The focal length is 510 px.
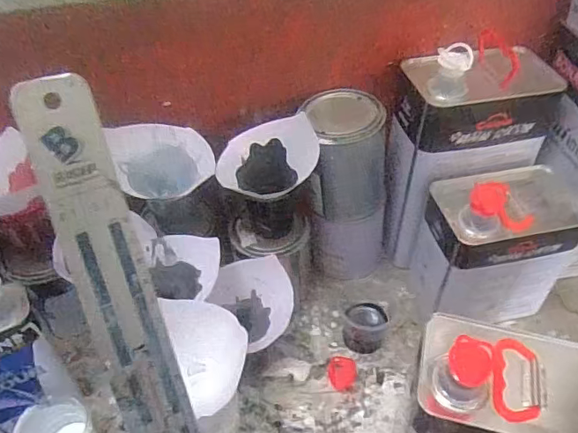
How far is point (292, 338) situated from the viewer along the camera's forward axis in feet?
2.264

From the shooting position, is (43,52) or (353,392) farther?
(353,392)

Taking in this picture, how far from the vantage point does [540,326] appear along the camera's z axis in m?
0.691

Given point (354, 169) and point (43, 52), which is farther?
point (354, 169)

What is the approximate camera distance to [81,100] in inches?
8.54

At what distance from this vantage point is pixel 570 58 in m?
0.618

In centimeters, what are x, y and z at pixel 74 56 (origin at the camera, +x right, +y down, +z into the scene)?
(-23.3, -17.3, 55.1)

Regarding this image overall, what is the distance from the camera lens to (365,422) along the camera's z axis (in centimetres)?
60.7

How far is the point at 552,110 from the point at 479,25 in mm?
141

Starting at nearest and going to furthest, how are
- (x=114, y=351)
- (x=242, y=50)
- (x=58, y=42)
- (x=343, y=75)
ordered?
(x=114, y=351)
(x=58, y=42)
(x=242, y=50)
(x=343, y=75)

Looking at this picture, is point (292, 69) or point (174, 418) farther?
point (292, 69)

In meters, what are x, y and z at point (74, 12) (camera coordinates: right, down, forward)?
(-0.218, -0.207, 0.517)

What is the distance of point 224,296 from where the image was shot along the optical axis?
2.080 ft

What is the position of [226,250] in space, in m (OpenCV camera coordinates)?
(-0.080, 0.044, 0.651)

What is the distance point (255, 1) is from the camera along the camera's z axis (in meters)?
0.554

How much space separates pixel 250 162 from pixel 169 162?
0.329ft

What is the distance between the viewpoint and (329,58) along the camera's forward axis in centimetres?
64.1

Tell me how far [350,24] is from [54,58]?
34.0cm

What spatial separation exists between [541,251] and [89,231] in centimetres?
53.0

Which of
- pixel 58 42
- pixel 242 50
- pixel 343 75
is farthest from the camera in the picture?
pixel 343 75

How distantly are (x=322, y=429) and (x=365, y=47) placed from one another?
1.550ft

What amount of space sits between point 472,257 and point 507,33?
11.89 inches

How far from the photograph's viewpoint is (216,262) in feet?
1.868
